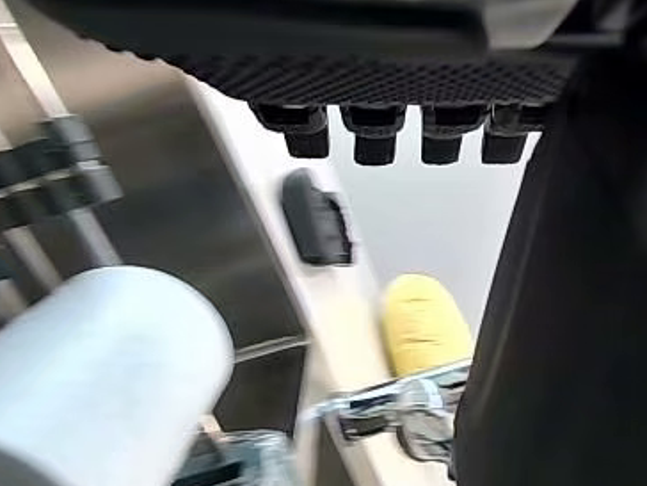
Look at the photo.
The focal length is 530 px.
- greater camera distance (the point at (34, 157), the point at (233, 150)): the point at (233, 150)
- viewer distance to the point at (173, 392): 205 millimetres
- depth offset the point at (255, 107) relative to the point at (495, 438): 46 millimetres
